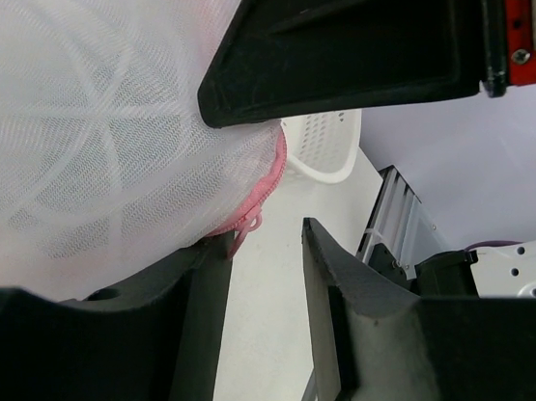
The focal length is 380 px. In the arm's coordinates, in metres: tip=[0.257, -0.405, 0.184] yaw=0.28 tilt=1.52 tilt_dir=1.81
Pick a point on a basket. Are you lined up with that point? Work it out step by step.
Basket: pixel (323, 140)
Where the gripper would land if it went straight down: (97, 312)
Error right in the picture ≈ 0.182 m
Error up in the picture ≈ 0.230 m
Picture right, in the arm's axes = (cos(yaw), sin(yaw)) = (cos(0.28), sin(0.28)) = (0.961, 0.276)
Picture up, in the arm's axes = (-sin(yaw), cos(yaw)) = (-0.276, 0.961)
Move = error right × picture right + error up × picture up = 0.182 × (0.961, 0.276) + 0.230 × (-0.276, 0.961) = (0.111, 0.271) m
Goal = tip + move = (0.257, -0.405) + (0.111, 0.271) = (0.368, -0.134) m
Distance to move = √(0.111² + 0.271²) = 0.293 m
Lined up (within 0.02 m)? 0.293 ≥ 0.02, so no
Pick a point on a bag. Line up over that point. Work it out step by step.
Bag: pixel (103, 175)
Where the gripper would land if it went straight down: (97, 312)
Error right in the picture ≈ -0.062 m
Error up in the picture ≈ -0.006 m (measured parallel to the ground, though from here the point appears above the landing spot)
Picture right, in the arm's axes = (cos(yaw), sin(yaw)) = (cos(0.28), sin(0.28)) = (0.961, 0.276)
Picture up, in the arm's axes = (-sin(yaw), cos(yaw)) = (-0.276, 0.961)
Move = error right × picture right + error up × picture up = -0.062 × (0.961, 0.276) + (-0.006) × (-0.276, 0.961) = (-0.058, -0.023) m
Goal = tip + move = (0.257, -0.405) + (-0.058, -0.023) = (0.199, -0.428) m
Distance to move = √((-0.058)² + (-0.023)²) = 0.062 m
Lined up before moving (within 0.02 m)? 0.062 ≥ 0.02, so no
